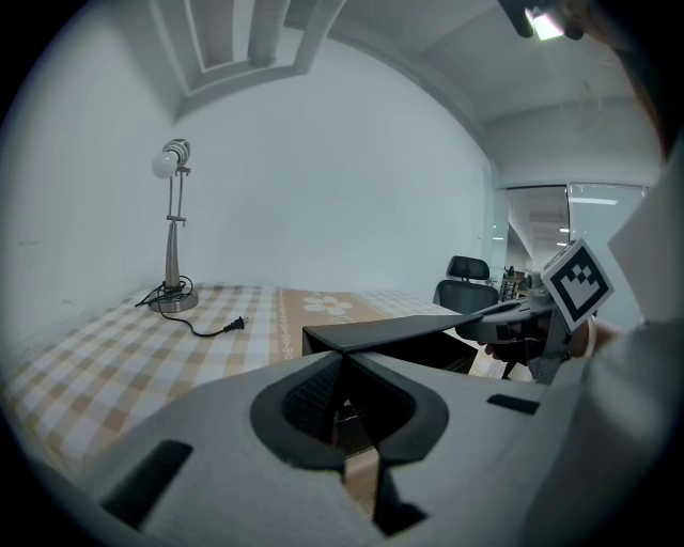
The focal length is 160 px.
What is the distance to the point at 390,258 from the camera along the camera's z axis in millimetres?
867

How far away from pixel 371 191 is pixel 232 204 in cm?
63.2

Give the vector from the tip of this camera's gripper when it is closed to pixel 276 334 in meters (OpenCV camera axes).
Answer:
(-0.152, 0.083, 0.219)

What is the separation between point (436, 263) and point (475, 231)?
2.388 ft

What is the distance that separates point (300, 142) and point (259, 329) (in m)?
0.74

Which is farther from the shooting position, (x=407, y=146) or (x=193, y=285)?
(x=407, y=146)

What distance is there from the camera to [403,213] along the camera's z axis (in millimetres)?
856

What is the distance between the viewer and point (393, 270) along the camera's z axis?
35.10 inches

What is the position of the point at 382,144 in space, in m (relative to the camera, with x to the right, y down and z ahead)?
(0.222, -0.709, 0.734)

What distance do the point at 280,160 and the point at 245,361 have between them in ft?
2.32

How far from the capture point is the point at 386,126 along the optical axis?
0.72m

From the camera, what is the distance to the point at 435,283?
108.5 centimetres

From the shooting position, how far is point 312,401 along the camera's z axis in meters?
0.07

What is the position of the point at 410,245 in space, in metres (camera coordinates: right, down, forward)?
(0.416, -0.169, 0.916)

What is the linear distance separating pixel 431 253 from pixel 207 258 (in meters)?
1.23

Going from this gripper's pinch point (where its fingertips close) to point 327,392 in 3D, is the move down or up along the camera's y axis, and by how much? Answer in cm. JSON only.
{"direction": "down", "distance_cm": 1.9}

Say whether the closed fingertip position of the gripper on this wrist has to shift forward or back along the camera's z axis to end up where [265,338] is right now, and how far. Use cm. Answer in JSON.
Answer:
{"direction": "forward", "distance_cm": 19.9}

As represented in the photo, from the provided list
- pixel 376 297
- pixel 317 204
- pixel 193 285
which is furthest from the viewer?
pixel 376 297

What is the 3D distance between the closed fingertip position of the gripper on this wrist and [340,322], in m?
0.34

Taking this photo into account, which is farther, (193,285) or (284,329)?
(193,285)

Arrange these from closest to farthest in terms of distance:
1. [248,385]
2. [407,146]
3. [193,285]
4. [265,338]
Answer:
[248,385], [265,338], [193,285], [407,146]

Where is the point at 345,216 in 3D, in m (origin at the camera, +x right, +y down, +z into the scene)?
(0.019, -0.264, 0.721)

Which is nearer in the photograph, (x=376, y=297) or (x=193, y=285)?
(x=193, y=285)

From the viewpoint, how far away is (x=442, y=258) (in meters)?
1.08

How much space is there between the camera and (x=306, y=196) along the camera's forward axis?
0.63 metres

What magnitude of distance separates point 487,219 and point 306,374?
7.260 ft

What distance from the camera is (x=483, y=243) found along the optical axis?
54.86 inches
